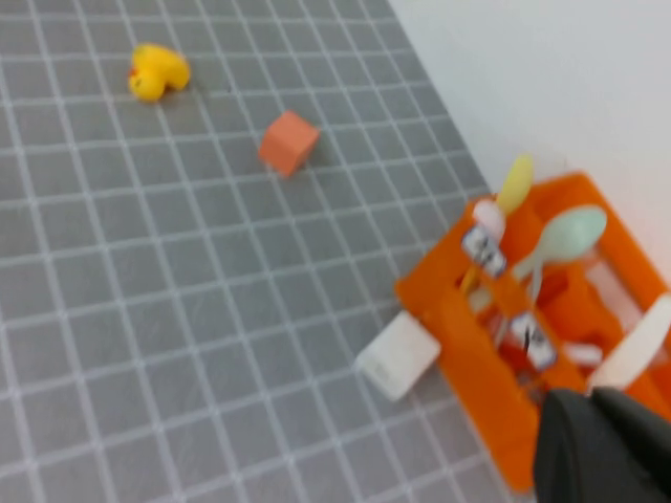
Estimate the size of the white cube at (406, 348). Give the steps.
Physical size ≈ 6.1 cm
Opposite edges: (373, 383), (425, 330)
Apparent size = √((425 - 373)² + (383 - 330)²) = 74 px
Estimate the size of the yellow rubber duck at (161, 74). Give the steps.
Physical size ≈ 5.1 cm
Opposite edges: (131, 70), (189, 79)
Apparent size = √((189 - 131)² + (79 - 70)²) = 59 px
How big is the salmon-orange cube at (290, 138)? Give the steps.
Physical size ≈ 5.1 cm
Opposite edges: (271, 165), (304, 119)
Apparent size = √((304 - 271)² + (165 - 119)²) = 57 px
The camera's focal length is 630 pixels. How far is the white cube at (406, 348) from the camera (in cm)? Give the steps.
Depth = focal length · physical size / apparent size = 630 · 6.1 / 74 = 51.9 cm
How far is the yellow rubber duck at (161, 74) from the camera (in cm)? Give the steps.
Depth = focal length · physical size / apparent size = 630 · 5.1 / 59 = 54.5 cm
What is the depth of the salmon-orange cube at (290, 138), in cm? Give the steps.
Depth = focal length · physical size / apparent size = 630 · 5.1 / 57 = 56.4 cm
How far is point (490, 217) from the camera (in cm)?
46.3
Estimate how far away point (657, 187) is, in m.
0.493
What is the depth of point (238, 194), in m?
0.556
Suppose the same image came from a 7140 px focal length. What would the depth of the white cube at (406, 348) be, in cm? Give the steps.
Depth = focal length · physical size / apparent size = 7140 · 6.1 / 74 = 588.6 cm
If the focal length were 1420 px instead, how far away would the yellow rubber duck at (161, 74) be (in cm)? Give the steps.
Depth = focal length · physical size / apparent size = 1420 · 5.1 / 59 = 122.7 cm
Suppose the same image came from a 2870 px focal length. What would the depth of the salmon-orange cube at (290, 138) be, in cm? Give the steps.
Depth = focal length · physical size / apparent size = 2870 · 5.1 / 57 = 256.8 cm
